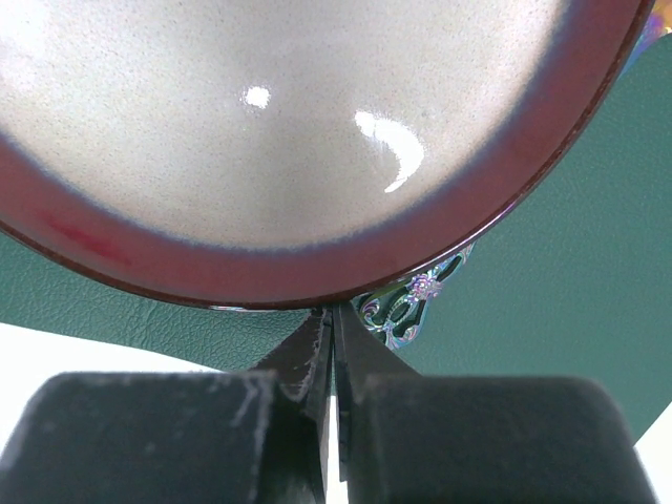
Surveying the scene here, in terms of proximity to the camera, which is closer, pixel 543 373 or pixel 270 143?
pixel 270 143

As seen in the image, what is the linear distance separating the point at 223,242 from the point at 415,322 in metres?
0.08

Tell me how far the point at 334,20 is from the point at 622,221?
0.12 meters

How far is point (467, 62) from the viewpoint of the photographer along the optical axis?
11.4 centimetres

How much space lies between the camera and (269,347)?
0.16 m

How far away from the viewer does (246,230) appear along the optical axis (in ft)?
0.42

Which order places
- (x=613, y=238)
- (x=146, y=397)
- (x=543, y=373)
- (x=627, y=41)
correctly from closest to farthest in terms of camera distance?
(x=146, y=397), (x=627, y=41), (x=613, y=238), (x=543, y=373)

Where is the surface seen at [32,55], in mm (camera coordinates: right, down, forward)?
(-80, -52, 106)

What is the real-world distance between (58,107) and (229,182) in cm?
4.9

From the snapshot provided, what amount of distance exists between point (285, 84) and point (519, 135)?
6.8 centimetres

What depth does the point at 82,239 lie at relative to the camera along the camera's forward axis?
0.12 m

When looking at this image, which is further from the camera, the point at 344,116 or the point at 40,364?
the point at 40,364

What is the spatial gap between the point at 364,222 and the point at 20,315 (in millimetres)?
128

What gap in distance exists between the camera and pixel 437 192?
0.12 metres

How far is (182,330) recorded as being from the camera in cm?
15.3

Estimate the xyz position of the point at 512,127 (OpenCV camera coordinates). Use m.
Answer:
(0.051, -0.037, 0.118)

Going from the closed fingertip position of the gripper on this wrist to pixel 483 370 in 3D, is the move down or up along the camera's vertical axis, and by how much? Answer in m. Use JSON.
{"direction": "down", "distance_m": 0.030}

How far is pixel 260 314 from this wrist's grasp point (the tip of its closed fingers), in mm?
28

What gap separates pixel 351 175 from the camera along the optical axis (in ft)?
0.41

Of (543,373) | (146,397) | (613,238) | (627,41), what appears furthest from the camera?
(543,373)

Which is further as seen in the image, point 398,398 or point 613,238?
point 613,238

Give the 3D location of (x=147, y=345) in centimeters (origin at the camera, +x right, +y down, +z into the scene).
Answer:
(-7.2, 3.5, 15.4)

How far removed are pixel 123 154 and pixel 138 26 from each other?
0.112 ft

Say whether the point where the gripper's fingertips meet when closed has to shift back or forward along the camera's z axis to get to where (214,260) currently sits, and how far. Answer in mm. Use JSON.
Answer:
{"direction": "back", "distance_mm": 22}

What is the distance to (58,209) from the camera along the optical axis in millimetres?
117

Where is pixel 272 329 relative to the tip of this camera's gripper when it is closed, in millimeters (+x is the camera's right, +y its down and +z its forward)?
(-23, 10, 6)

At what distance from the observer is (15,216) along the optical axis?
0.11 m
